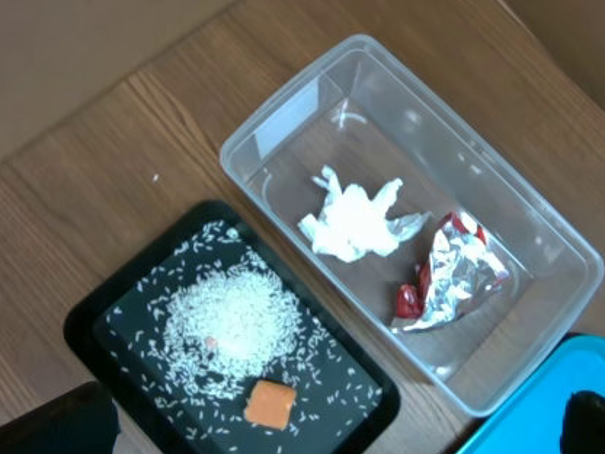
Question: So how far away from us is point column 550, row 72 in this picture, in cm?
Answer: 54.8 cm

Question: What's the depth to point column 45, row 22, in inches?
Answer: 15.8 in

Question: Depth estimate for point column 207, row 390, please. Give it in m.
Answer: 0.453 m

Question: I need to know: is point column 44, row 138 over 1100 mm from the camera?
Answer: Nope

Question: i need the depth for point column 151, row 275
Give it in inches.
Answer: 18.7 in

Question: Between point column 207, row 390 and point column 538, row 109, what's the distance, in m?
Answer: 0.477 m

